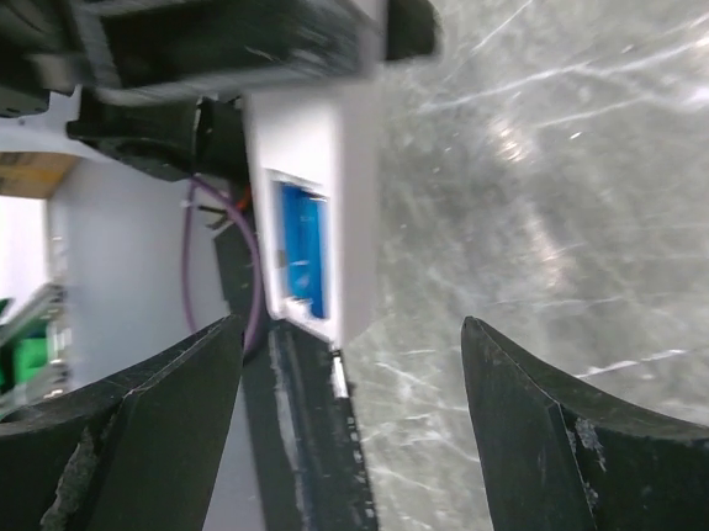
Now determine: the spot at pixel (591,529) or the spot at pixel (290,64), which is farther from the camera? spot at pixel (290,64)
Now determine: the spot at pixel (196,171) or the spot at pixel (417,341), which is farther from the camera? spot at pixel (196,171)
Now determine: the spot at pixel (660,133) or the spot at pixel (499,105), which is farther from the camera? spot at pixel (499,105)
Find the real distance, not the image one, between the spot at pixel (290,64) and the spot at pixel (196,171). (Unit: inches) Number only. 12.2
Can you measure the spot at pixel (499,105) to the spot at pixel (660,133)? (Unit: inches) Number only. 3.7
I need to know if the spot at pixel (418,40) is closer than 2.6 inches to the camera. no
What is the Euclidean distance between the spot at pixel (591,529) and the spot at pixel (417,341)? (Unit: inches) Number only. 10.2
